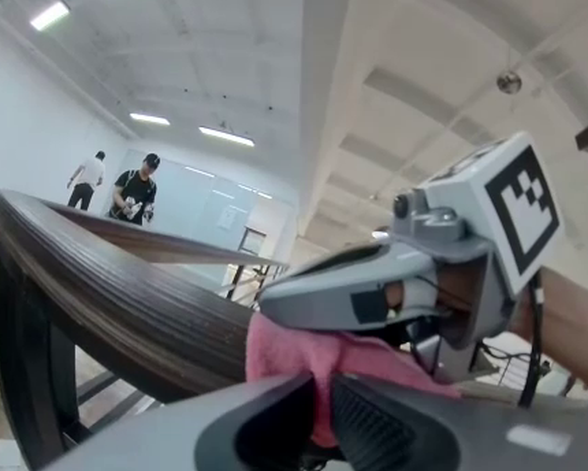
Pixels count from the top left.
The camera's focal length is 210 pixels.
Q: Determine whether the spot at (x=244, y=114) is positioned farther from the camera than the spot at (x=402, y=130).
A: Yep
Q: in the picture how much farther away the spot at (x=391, y=134) is than the spot at (x=350, y=353)
(in metres)
A: 2.99
Q: Between the spot at (x=244, y=114) and the spot at (x=402, y=130), how far is it (metres)?
A: 3.04
